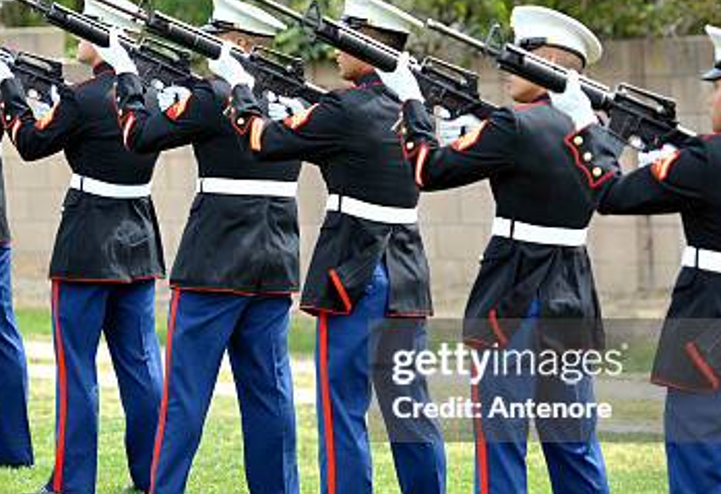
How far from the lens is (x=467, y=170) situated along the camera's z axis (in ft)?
50.0

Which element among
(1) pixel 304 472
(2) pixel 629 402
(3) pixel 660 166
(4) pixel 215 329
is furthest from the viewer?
(2) pixel 629 402

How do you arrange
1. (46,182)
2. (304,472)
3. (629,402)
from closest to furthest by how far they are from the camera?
(304,472) < (629,402) < (46,182)

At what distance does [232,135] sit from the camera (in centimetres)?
1846

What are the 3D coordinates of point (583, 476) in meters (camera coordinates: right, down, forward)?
(0.73, 0.75, 15.37)

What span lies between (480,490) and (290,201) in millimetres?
3546

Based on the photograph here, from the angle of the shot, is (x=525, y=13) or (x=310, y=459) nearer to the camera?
(x=525, y=13)

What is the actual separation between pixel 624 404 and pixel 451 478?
15.8ft

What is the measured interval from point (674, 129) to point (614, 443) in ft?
29.4

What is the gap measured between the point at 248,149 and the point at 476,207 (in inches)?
672

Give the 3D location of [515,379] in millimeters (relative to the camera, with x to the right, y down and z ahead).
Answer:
(502, 428, 15266)

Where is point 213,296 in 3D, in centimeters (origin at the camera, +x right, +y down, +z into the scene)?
(-57, 19, 1841)

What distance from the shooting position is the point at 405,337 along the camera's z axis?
56.5 ft

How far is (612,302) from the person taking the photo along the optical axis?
3330 centimetres

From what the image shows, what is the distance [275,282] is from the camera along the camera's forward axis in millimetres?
18419

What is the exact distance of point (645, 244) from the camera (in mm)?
33116

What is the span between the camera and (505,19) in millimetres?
34654

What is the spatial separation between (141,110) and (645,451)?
5.40 metres

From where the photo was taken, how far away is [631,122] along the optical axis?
15.0 meters

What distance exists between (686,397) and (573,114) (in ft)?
4.68

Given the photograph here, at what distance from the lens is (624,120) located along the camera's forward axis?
15.1 meters

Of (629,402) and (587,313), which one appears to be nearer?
(587,313)

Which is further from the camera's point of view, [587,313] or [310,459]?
[310,459]
